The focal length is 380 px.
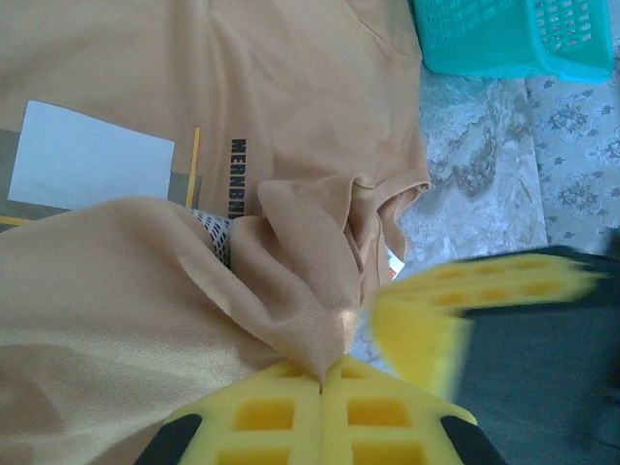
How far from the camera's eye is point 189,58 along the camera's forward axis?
204mm

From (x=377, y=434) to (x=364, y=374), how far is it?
0.020 meters

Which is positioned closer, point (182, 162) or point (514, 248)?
point (182, 162)

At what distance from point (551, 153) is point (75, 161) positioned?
2.079ft

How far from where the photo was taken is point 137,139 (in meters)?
0.184

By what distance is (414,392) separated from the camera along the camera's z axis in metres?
0.071

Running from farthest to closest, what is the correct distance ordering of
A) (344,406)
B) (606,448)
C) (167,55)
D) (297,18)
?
(297,18) → (167,55) → (606,448) → (344,406)

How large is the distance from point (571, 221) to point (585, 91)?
0.189 m

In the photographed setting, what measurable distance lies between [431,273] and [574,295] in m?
0.050

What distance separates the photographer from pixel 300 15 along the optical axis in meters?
0.259

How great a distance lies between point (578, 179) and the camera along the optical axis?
558 mm

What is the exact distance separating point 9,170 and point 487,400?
18.7cm

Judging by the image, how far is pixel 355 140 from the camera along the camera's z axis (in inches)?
10.84

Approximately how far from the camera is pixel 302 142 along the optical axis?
244mm

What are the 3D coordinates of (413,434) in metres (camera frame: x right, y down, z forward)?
(0.016, 0.031, 0.058)

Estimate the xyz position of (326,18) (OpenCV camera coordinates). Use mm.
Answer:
(12, -155, 274)

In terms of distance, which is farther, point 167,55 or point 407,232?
point 407,232

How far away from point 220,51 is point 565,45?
16.81 inches

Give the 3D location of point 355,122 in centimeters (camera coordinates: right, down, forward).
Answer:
(3.3, -8.1, 28.0)

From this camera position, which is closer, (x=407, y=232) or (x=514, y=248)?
(x=407, y=232)

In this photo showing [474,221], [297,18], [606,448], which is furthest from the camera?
[474,221]

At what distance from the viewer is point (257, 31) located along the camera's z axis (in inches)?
9.23

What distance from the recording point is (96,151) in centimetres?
17.2
